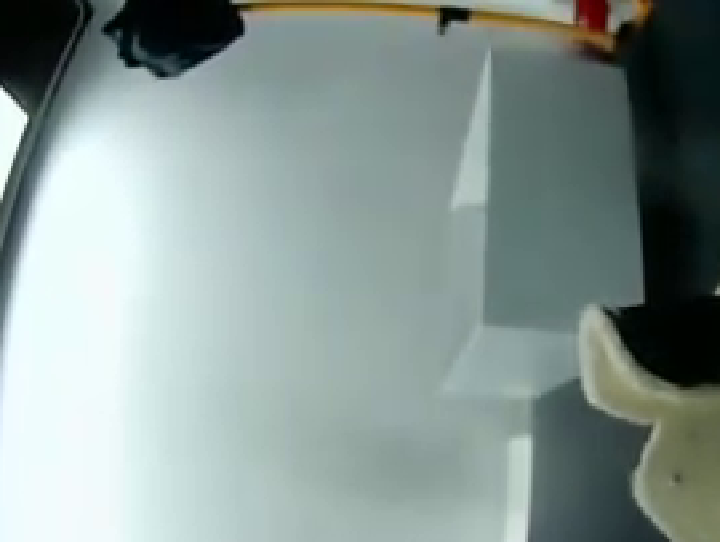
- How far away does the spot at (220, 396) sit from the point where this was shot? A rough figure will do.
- Roughly 170 centimetres from the viewpoint.
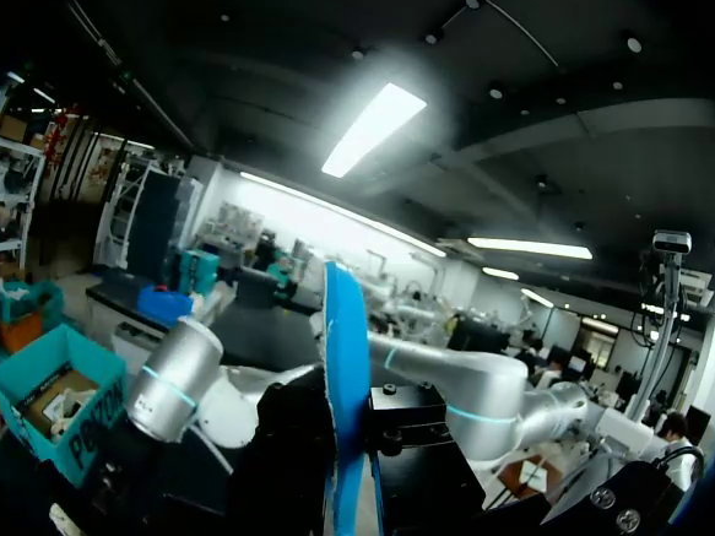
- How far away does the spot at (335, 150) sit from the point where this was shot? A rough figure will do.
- Roughly 272 centimetres from the viewpoint.
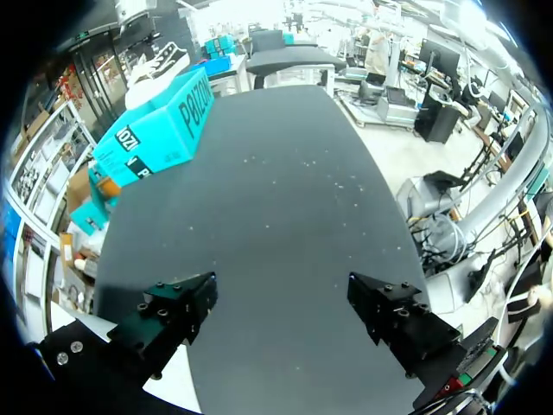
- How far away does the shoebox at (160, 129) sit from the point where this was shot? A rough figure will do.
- Roughly 29 centimetres from the viewpoint.
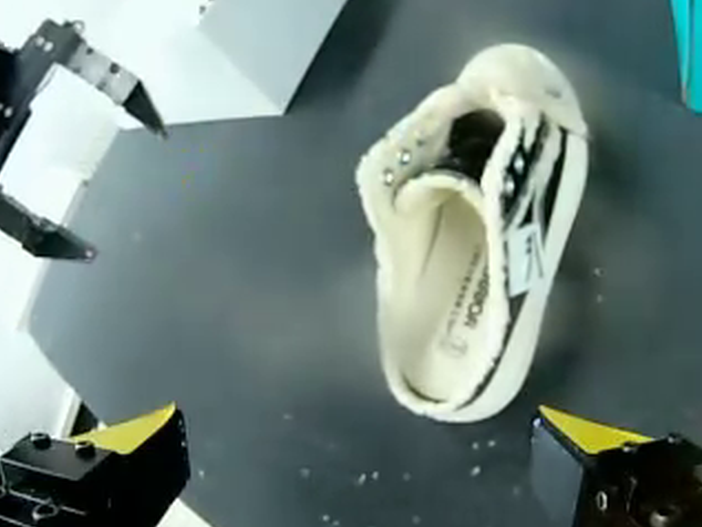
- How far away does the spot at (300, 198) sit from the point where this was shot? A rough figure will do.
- Roughly 41 centimetres from the viewpoint.
